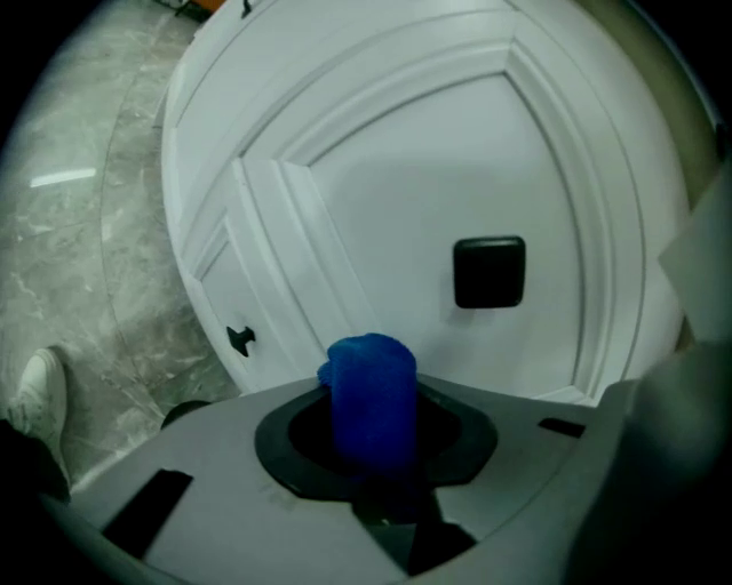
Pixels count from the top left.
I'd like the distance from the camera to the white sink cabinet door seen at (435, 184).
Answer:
2.8 inches.
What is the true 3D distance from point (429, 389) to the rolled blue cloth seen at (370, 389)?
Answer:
1.2 inches.
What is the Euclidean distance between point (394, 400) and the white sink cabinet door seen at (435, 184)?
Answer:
4.1 inches.
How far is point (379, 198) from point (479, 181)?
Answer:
2.0 inches.
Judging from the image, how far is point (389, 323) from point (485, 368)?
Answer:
2.9 inches.
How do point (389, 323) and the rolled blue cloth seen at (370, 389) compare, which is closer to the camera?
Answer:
The rolled blue cloth seen at (370, 389).
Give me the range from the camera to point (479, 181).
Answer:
2.6 inches.
